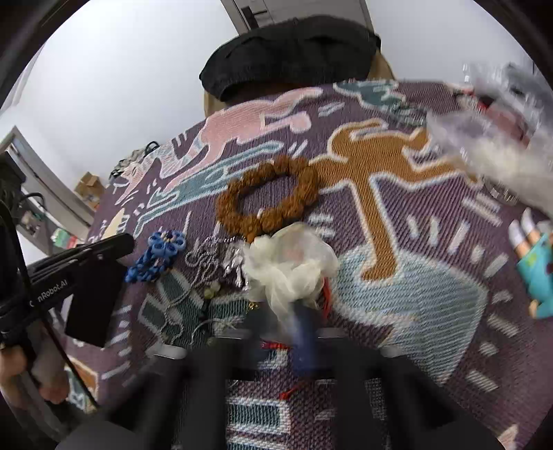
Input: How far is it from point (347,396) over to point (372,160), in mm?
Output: 188 mm
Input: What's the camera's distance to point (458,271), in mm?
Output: 103 mm
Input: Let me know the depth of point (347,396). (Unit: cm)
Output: 4.8 cm
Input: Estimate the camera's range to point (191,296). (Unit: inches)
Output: 6.5 in
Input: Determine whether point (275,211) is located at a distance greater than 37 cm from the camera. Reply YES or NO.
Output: NO
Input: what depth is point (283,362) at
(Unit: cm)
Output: 11.5 cm
